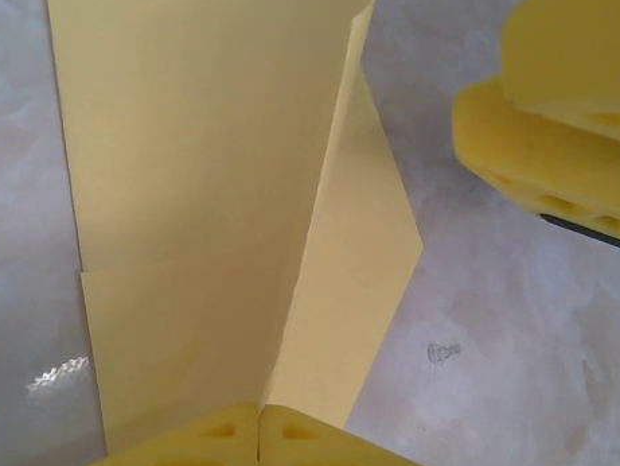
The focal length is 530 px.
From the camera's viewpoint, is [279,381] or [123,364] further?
[279,381]

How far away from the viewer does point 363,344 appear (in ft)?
0.471

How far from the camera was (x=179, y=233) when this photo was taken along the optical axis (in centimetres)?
12.1

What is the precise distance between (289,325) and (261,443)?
58mm

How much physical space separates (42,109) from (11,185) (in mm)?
19

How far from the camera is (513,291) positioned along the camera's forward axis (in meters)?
0.187

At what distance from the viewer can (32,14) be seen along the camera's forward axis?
11.4cm

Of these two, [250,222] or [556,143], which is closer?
[556,143]

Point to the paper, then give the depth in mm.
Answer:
(213, 179), 131 mm

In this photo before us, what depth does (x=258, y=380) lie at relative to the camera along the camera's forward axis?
123mm

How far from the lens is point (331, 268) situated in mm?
144

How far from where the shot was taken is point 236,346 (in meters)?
0.122

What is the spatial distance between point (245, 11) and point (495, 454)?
0.488ft

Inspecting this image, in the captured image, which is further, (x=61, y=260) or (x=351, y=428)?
(x=351, y=428)

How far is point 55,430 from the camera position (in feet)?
0.310

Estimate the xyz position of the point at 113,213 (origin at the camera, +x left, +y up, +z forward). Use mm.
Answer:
(43, 4, 113)

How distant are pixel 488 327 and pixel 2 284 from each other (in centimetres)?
14.1

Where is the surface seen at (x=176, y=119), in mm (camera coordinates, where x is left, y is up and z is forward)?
(33, 28, 129)
